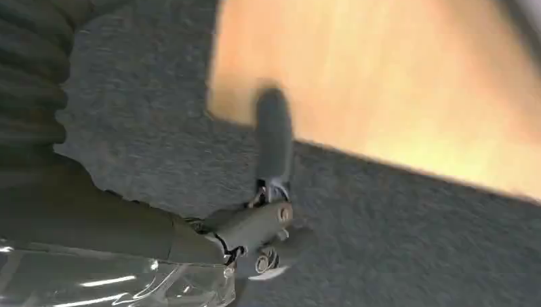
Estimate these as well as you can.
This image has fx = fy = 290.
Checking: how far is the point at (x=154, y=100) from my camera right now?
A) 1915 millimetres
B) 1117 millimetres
B)
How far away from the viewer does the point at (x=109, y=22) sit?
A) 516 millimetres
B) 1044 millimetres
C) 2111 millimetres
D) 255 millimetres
B)
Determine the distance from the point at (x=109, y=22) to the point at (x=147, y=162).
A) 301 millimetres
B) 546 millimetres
B)
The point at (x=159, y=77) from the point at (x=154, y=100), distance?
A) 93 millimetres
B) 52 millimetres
A)
